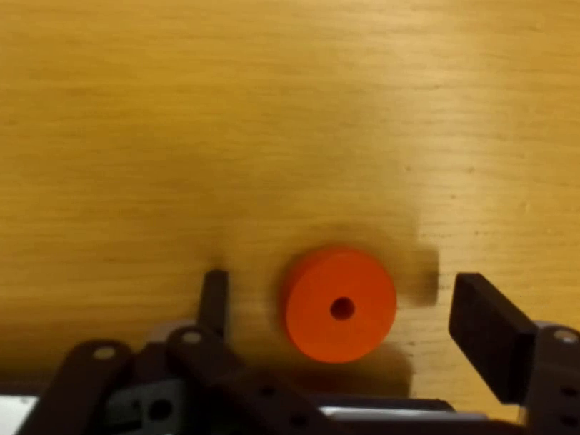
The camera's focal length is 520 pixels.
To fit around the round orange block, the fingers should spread 36 mm.
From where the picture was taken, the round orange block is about 166 mm away.
